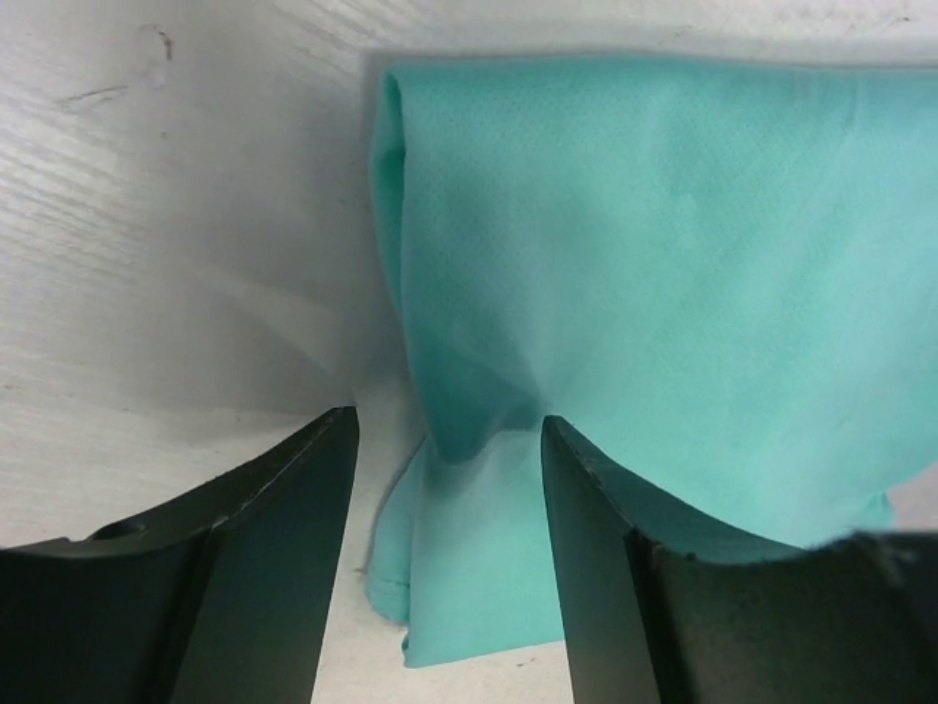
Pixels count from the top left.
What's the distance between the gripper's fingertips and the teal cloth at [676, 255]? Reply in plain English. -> Roughly 2.8 in.
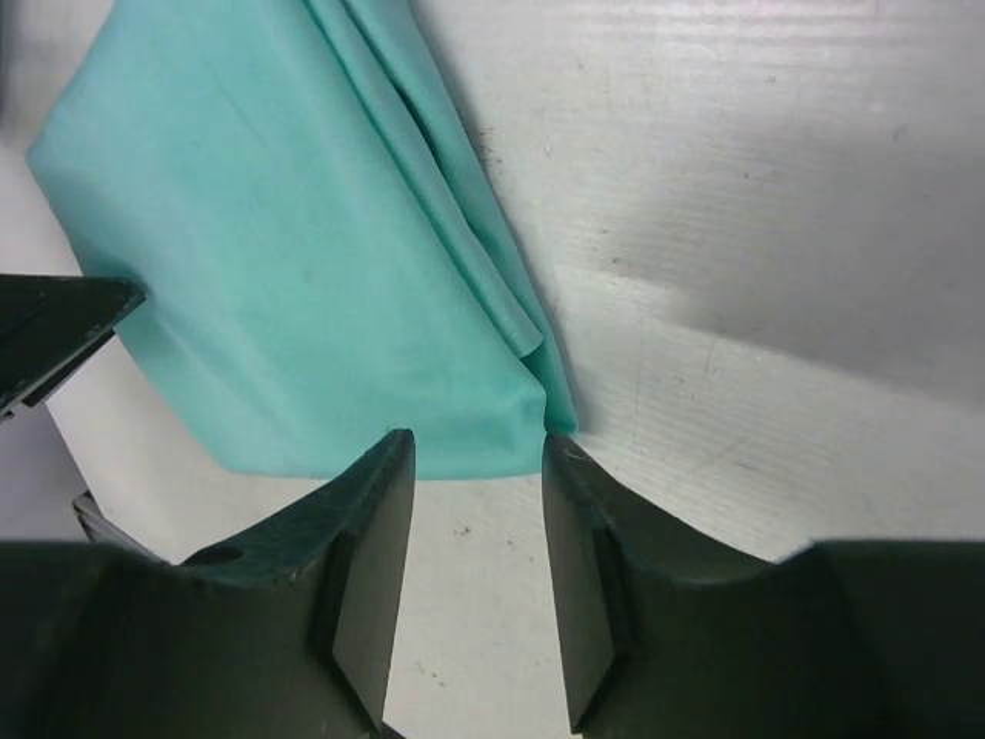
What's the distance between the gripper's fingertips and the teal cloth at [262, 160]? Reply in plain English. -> Roughly 5.0 in.
